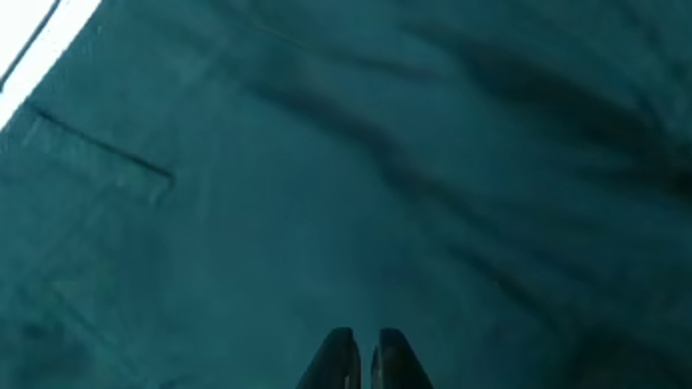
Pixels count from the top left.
distance from camera to the dark cloth seen at (533, 70) = 20 cm
the surface at (342, 88) range from camera = 21 cm
depth at the surface at (547, 332) = 24 cm
